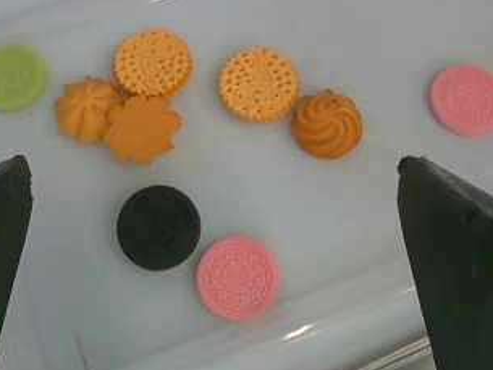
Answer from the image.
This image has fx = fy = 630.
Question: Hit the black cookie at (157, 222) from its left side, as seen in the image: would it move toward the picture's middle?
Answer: yes

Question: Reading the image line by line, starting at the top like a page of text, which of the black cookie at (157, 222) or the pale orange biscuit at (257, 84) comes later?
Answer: the black cookie

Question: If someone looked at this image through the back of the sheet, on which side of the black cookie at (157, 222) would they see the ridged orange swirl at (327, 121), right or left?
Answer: left

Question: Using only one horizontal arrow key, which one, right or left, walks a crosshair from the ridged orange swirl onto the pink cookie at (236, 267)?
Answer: left

